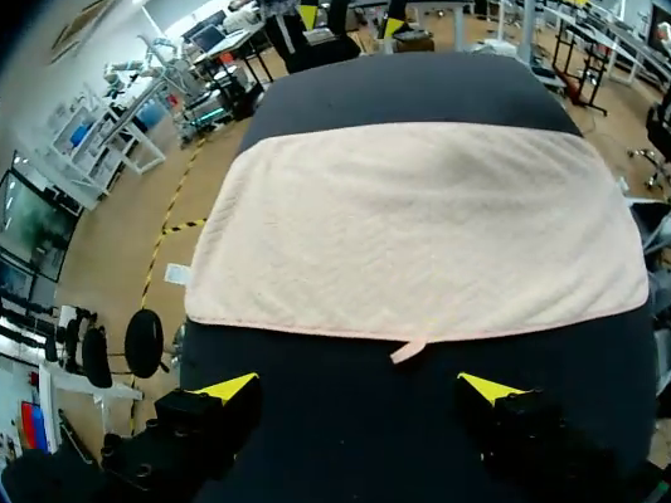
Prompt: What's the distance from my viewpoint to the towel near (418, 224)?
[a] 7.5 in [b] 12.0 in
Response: [b] 12.0 in

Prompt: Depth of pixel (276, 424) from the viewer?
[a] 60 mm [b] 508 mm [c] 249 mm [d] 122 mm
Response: [c] 249 mm

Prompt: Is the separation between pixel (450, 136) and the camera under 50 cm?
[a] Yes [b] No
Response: [a] Yes

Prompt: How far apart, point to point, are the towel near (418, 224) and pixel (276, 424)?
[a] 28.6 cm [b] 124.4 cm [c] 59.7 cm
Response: [a] 28.6 cm

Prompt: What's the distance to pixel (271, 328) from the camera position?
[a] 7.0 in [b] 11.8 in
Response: [b] 11.8 in

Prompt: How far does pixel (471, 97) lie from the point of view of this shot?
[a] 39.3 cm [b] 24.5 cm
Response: [a] 39.3 cm

